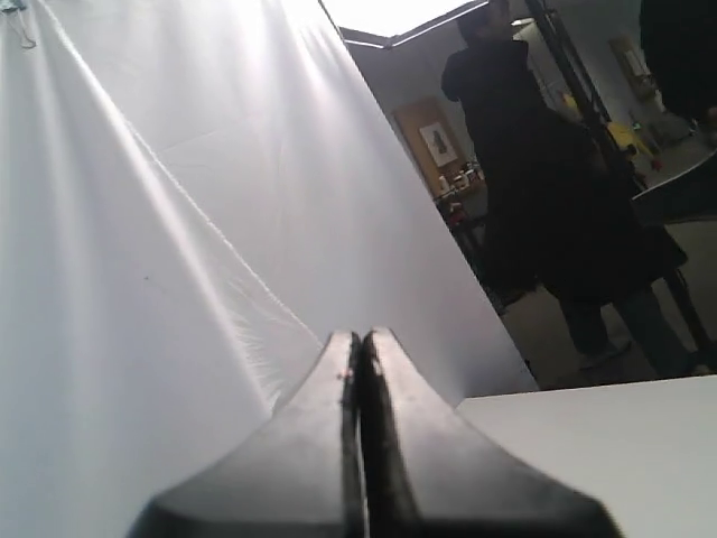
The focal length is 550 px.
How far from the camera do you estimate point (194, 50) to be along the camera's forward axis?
3.155 ft

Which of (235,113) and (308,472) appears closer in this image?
(308,472)

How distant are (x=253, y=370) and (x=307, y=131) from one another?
464 mm

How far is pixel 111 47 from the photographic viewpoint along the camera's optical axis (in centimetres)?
87.3

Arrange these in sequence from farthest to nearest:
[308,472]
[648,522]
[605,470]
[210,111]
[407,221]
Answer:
[407,221] → [210,111] → [605,470] → [648,522] → [308,472]

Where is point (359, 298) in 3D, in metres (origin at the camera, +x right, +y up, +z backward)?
(0.005, -0.101, -1.023)

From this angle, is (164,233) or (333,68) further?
(333,68)

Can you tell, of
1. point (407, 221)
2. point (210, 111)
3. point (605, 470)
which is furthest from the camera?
point (407, 221)

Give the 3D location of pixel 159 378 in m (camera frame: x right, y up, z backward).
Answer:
(-0.268, -0.182, -0.756)

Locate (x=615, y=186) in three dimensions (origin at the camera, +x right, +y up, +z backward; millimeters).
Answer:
(768, 171, -1647)

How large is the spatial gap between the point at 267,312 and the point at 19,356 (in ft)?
1.13

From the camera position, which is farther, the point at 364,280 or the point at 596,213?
the point at 596,213

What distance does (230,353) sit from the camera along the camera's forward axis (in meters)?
0.81

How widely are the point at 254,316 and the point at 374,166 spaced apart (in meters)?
0.41

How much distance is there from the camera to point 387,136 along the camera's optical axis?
1.14 meters

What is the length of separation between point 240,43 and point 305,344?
56.4 centimetres

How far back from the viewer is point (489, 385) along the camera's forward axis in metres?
1.15

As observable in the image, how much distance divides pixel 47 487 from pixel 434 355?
68.2 cm

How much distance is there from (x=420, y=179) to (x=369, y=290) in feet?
0.89

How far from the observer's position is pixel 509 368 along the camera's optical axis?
1.18 m

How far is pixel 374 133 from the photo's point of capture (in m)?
1.13

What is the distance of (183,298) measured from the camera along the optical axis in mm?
799

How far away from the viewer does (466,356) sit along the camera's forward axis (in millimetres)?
1133
